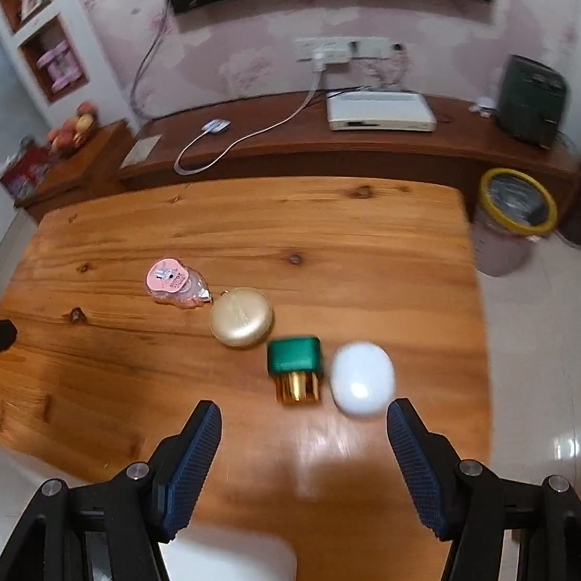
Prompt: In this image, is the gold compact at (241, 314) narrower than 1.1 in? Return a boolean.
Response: False

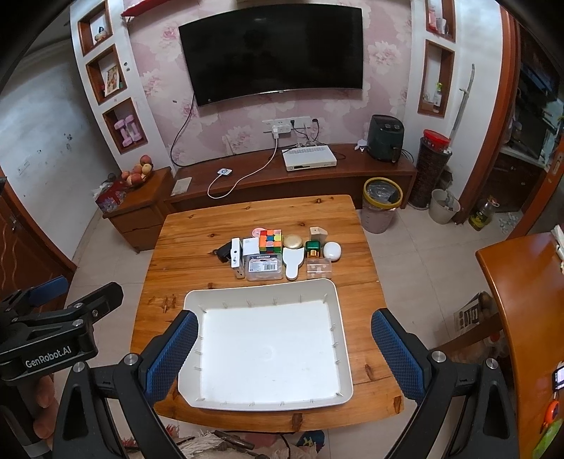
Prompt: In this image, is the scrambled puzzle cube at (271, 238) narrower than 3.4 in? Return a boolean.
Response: True

